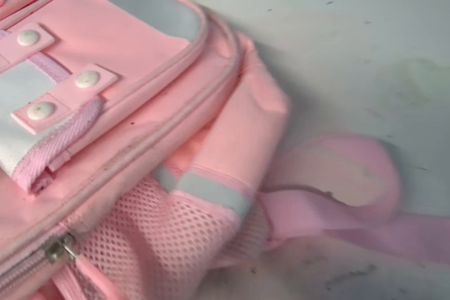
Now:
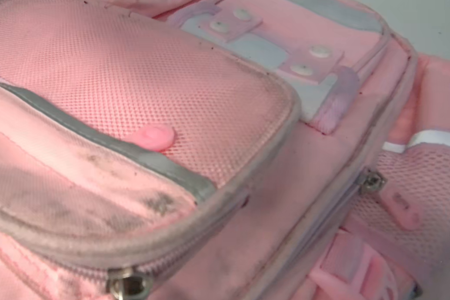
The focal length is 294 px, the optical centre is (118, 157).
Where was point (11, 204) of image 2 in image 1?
out of view
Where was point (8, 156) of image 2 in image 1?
out of view
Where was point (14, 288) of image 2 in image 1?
out of view
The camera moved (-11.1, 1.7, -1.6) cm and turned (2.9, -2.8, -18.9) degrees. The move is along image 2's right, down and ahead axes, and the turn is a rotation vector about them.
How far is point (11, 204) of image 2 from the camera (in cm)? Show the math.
Match in image 1: out of view, so can't triangulate
Depth by eye ≈ 9.5 cm
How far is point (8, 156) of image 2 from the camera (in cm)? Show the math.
Match in image 1: out of view, so can't triangulate
Depth by eye ≈ 11.8 cm
